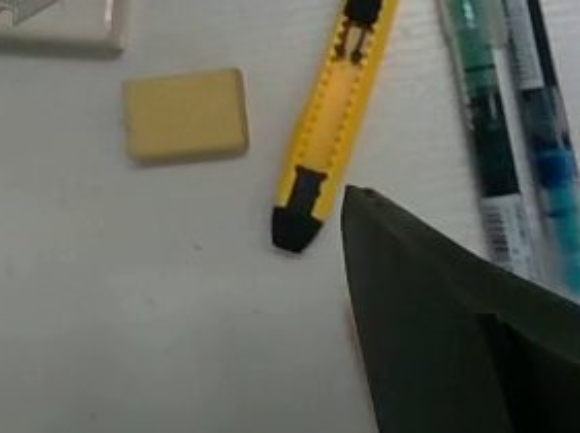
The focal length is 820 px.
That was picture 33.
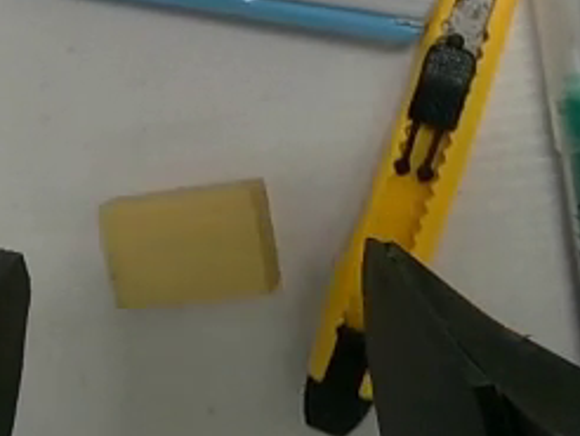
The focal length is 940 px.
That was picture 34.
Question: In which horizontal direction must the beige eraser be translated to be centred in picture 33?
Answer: right

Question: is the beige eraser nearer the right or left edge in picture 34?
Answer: left

